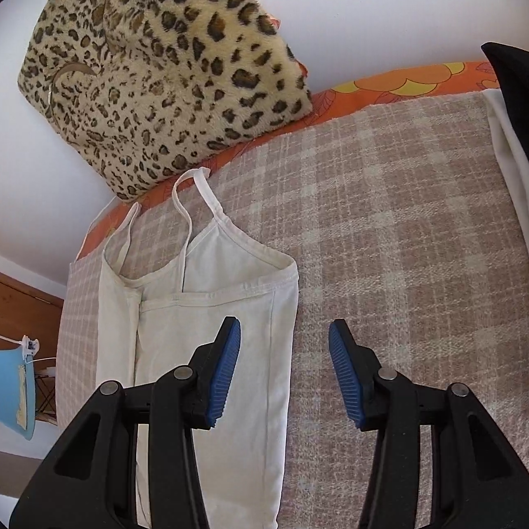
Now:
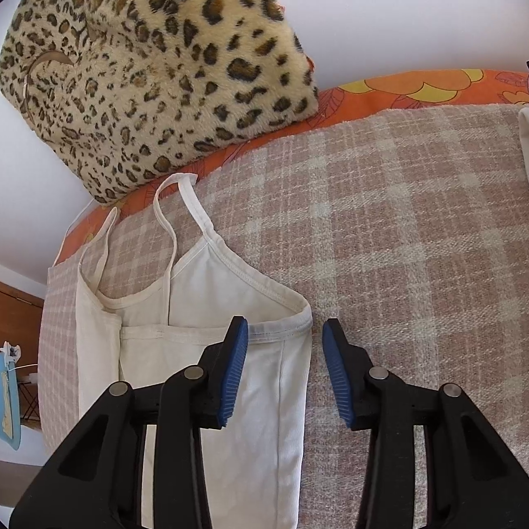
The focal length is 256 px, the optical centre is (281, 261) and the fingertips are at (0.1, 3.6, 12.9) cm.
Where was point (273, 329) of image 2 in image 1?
[266, 282]
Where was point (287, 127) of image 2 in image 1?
[286, 126]
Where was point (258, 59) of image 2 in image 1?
[257, 68]
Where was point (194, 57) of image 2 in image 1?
[203, 69]
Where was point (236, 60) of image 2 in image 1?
[238, 70]
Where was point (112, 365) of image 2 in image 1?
[131, 335]
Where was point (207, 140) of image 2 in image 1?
[218, 140]
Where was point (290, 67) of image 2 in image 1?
[284, 74]
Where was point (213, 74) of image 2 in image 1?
[220, 83]
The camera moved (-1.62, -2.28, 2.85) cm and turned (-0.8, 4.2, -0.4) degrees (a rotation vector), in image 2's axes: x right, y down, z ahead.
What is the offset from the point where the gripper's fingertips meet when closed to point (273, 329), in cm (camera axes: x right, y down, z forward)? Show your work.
Same point in image 1: (266, 282)
Lens distortion: small
Corrected for the turn = (266, 282) rotated by (0.8, -4.2, 0.4) degrees = (247, 278)
Shift in y = 278 - 329 = -51 px
Pixels from centre = 278 - 261 = 17 px
Depth = (focal length · move down - pixels from centre · move ahead) / shift = (256 · (-2.28) - 17 · 2.85) / (-51) = (-583.68 - 48.45) / (-51) = -632.13 / (-51) = 12.4 cm
Right of the camera = (x - centre x) · depth / focal length = (273 - 281) · 12.4 / 256 = -0.4 cm
Down from the camera = (y - centre y) · depth / focal length = (329 - 261) · 12.4 / 256 = 3.3 cm
From the fingertips = (right, down, depth) - fingertips = (-0.4, 3.3, 12.4) - (0.1, 3.6, 12.9) = (-0.5, -0.3, -0.5) cm
Between the fingers? yes
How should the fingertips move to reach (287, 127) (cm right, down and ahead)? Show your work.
Same point in image 1: (286, 126)
Lens distortion: large, but it has little effect on this depth
Corrected for the turn = (286, 126) rotated by (0.8, -4.2, 0.4) degrees = (268, 121)
Shift in x = 268 - 287 = -19 px
Pixels from centre = 268 - 281 = -13 px
Depth = (focal length · move right - pixels from centre · move ahead) / shift = (256 · (-1.62) - (-13) · 2.85) / (-19) = (-414.72 - (-37.05)) / (-19) = -377.67 / (-19) = 19.9 cm
Right of the camera ≈ 0.5 cm
Down from the camera ≈ -11.5 cm
From the fingertips = (right, down, depth) - fingertips = (0.5, -11.5, 19.9) - (0.1, 3.6, 12.9) = (0.4, -15.1, 7.0) cm
Between the fingers? no
